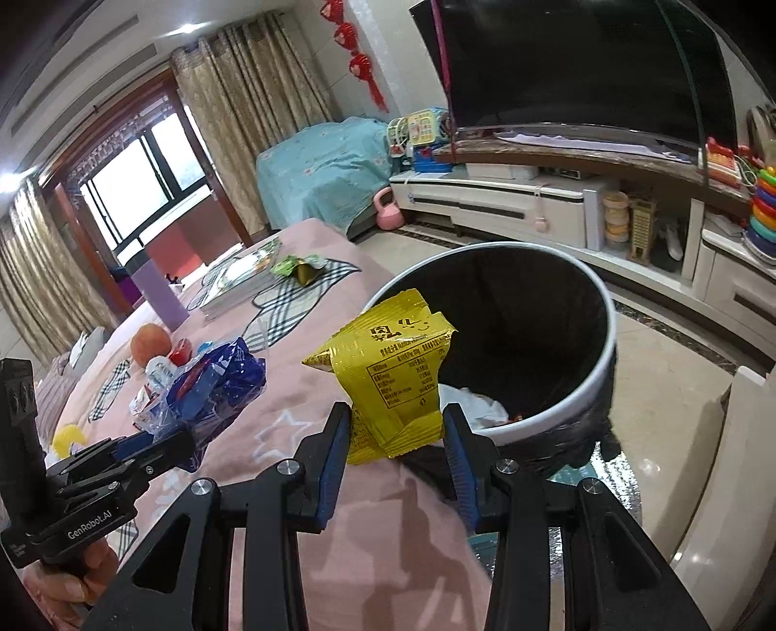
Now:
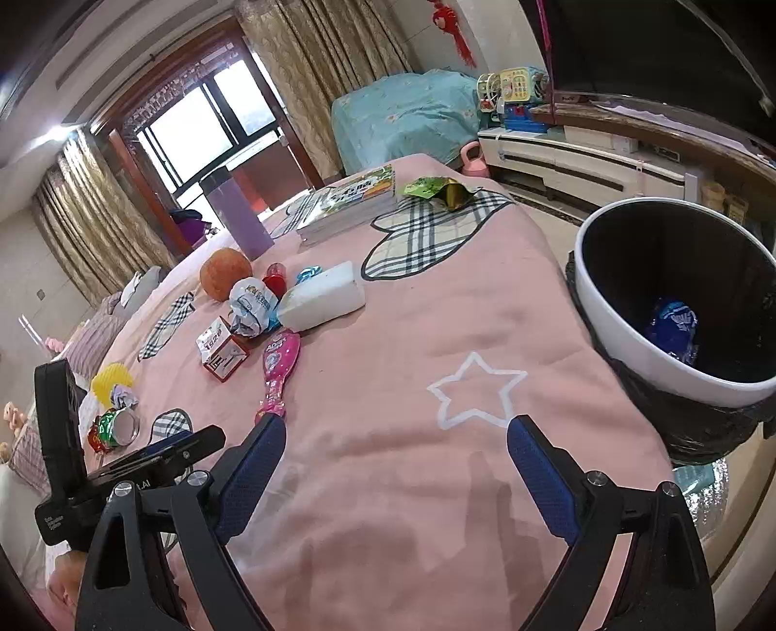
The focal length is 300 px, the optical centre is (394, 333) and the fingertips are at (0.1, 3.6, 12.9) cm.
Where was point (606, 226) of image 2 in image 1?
[415, 283]
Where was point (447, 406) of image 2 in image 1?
[260, 448]
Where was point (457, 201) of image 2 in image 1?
[307, 278]
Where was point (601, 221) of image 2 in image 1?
[408, 279]
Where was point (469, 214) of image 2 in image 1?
[316, 288]
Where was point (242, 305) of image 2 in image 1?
[154, 378]
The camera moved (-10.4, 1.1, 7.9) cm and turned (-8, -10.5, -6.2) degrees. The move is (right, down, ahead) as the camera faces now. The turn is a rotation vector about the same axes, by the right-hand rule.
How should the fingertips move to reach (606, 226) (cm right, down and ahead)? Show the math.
Same point in image 1: (415, 283)
Lens distortion: too large to triangulate
Depth by eye ~ 19.1 cm
Right of the camera ~ 17.6 cm
Down from the camera ~ -8.9 cm
Offset = (right, down, depth) - fingertips = (17.6, -8.9, 19.1) - (0.1, 3.6, 12.9) = (17.5, -12.5, 6.2) cm
Between the fingers? no
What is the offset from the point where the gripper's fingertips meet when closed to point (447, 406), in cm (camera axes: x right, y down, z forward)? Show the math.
Same point in image 1: (260, 448)
Lens distortion: too large to triangulate
Depth by eye ~ 16.5 cm
Right of the camera ~ 3.0 cm
Down from the camera ~ 4.2 cm
Offset = (right, down, depth) - fingertips = (3.0, 4.2, 16.5) - (0.1, 3.6, 12.9) = (2.9, 0.6, 3.6) cm
Between the fingers? no
